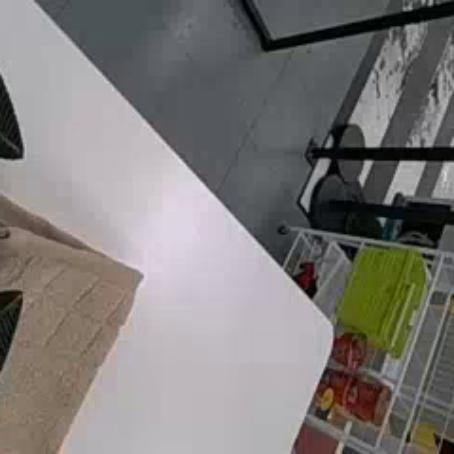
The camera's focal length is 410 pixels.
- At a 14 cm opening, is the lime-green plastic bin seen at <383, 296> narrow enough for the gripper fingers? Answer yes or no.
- No
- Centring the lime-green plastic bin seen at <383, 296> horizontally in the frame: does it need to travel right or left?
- Left
